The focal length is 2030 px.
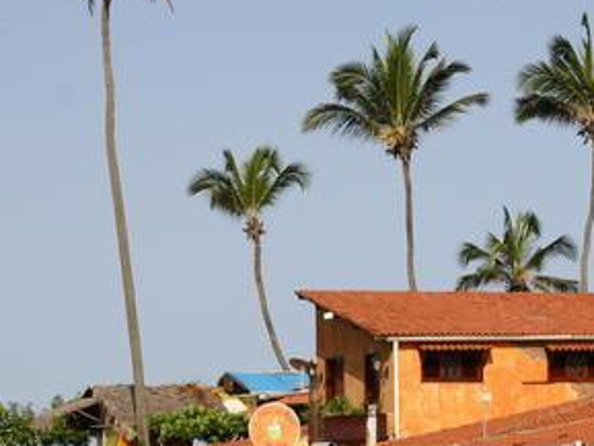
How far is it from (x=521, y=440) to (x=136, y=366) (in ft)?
78.5

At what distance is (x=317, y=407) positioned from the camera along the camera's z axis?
50879mm

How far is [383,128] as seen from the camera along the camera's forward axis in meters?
66.2

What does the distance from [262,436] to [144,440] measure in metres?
11.1

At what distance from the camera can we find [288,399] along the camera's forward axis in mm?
58688

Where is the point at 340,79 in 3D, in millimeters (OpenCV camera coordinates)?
(1410, -4679, 66253)

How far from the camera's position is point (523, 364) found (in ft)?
155

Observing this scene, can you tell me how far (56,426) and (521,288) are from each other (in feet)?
59.3

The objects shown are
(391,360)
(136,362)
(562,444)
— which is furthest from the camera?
(136,362)

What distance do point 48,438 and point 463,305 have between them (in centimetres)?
2059

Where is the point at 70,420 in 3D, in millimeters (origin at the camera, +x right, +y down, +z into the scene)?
(-7576, 6628, 68486)

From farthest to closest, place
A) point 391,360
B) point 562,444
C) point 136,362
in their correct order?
1. point 136,362
2. point 391,360
3. point 562,444

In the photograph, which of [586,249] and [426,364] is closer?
[426,364]

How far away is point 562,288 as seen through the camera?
73902 mm

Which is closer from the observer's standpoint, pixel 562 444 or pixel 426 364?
pixel 562 444

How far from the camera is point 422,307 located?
49.4 m

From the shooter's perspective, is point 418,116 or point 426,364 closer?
point 426,364

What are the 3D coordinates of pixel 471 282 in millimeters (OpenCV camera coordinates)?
(6498, 2212, 75265)

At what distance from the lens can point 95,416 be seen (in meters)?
68.4

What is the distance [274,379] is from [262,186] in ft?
40.1

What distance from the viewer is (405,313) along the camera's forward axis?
1911 inches

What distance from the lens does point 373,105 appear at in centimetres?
6620

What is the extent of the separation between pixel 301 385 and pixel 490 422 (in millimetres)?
18990
